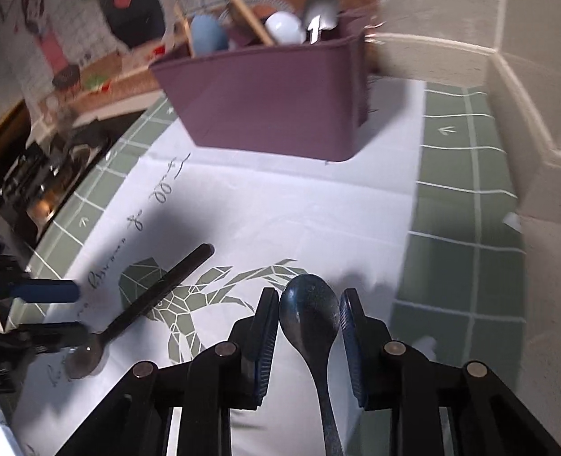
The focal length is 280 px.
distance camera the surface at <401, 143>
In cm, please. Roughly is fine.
Approximately 22 cm.

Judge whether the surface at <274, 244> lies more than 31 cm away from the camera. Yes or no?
No

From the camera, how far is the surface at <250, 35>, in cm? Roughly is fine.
The camera is 20 cm from the surface at <250, 35>.

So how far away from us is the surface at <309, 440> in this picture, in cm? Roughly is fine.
Roughly 11 cm from the viewpoint.

